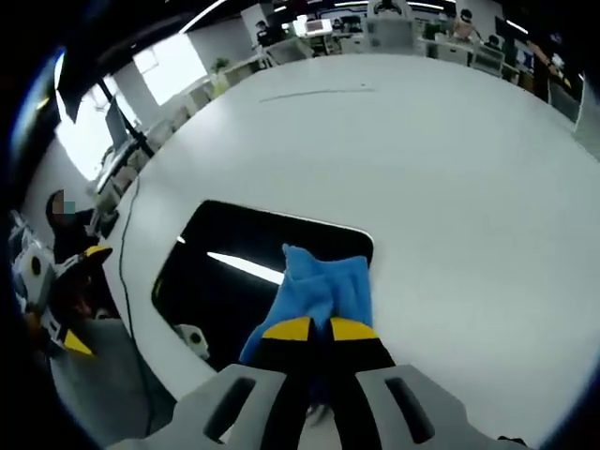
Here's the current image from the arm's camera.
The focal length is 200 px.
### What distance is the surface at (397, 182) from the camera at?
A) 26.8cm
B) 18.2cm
B

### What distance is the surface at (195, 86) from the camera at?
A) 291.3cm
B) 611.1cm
A

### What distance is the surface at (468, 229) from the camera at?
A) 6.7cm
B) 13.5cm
B

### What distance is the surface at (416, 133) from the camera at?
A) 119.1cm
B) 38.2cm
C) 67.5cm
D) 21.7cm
D

